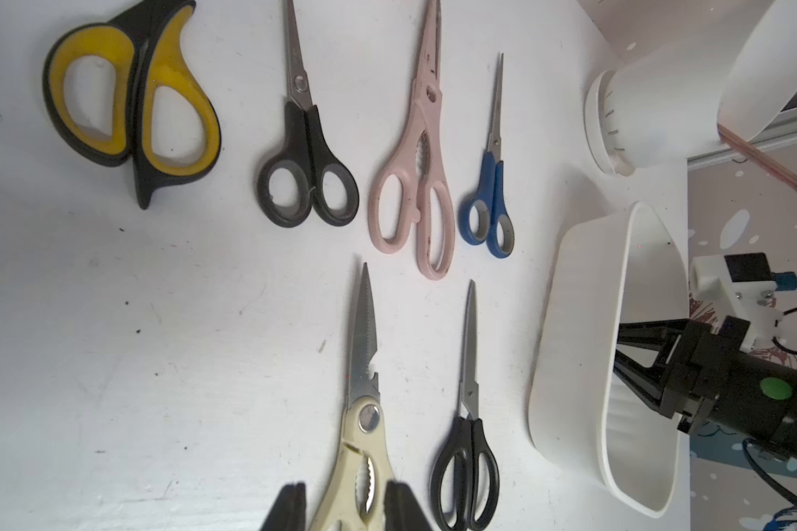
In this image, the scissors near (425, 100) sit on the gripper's right.
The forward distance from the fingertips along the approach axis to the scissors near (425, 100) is 22.5 centimetres.
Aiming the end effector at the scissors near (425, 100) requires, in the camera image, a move up.
